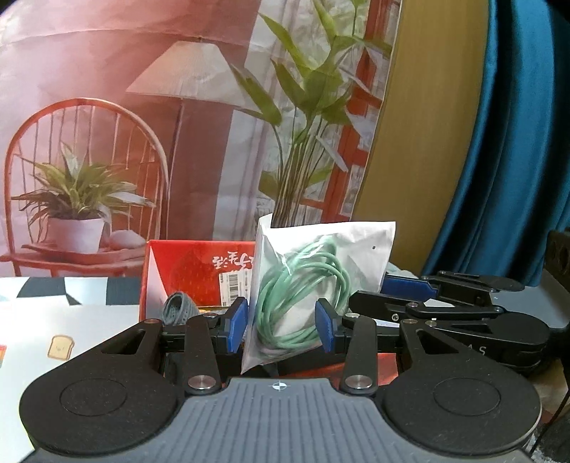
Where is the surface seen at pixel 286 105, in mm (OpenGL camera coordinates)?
(15, 289, -531)

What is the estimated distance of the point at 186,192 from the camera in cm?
53.7

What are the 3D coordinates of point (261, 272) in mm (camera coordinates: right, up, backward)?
(-10, -19, -139)

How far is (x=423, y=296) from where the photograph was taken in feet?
0.612

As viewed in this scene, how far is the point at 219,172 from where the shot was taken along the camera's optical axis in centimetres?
54.7

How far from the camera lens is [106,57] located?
1.068 feet

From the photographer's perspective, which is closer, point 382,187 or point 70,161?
point 70,161

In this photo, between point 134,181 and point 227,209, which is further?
point 227,209

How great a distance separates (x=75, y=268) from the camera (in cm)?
48.2

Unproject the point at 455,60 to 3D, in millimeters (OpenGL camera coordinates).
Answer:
(521, 523, -518)

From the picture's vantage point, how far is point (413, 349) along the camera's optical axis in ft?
0.230

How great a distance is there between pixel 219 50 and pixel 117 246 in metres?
0.471

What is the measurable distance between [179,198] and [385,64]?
62.6 cm

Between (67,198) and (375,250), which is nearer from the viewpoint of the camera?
(375,250)

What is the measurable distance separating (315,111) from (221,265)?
417 mm

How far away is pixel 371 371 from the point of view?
6.3 cm

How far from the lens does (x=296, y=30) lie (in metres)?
0.445

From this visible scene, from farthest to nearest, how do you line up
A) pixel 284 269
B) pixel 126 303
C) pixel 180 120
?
pixel 180 120
pixel 126 303
pixel 284 269

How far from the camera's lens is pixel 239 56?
1.433 ft

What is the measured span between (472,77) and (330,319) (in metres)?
0.878

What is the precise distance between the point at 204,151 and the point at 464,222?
720mm

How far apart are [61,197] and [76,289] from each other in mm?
206

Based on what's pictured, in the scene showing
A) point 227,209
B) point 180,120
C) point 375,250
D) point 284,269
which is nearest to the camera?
point 284,269
